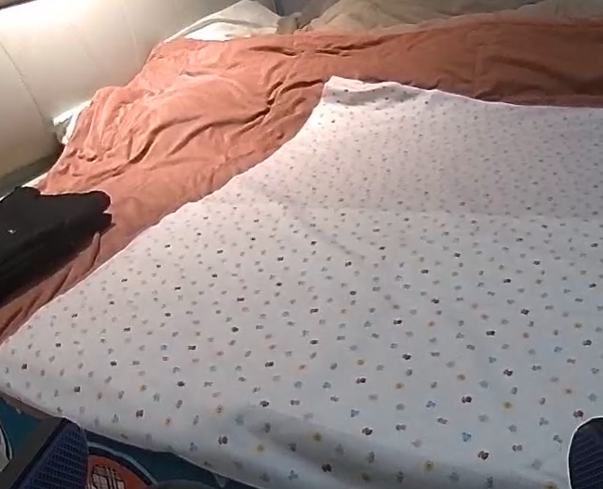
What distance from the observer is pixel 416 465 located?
0.364m

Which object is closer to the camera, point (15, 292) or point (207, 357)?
point (207, 357)

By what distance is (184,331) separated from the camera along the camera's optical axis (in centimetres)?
55.7

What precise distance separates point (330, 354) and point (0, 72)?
1094mm

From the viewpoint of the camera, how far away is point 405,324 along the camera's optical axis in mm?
505

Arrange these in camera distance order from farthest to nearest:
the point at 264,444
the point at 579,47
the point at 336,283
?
the point at 579,47, the point at 336,283, the point at 264,444

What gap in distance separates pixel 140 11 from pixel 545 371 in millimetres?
1520

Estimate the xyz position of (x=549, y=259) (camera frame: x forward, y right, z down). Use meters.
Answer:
(0.547, 0.251, 0.015)

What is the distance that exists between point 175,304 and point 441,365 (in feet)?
0.966

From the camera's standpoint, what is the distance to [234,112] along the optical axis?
1169 millimetres

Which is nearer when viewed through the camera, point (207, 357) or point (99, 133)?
point (207, 357)

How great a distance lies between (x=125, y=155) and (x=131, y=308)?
2.045ft

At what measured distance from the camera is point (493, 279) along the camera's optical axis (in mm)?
541

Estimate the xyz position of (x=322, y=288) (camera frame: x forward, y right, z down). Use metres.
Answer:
(0.585, 0.021, 0.045)

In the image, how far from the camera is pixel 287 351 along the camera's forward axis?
50.1 cm

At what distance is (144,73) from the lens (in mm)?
1452

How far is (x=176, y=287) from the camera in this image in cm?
63.9

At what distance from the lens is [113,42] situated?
4.727ft

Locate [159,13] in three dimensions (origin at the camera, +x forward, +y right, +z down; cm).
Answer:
(159.7, -42.9, -69.2)

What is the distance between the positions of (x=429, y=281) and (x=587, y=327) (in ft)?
0.553

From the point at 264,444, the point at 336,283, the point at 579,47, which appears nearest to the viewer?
the point at 264,444

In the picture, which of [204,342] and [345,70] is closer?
[204,342]

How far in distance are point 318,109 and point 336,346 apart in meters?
0.746
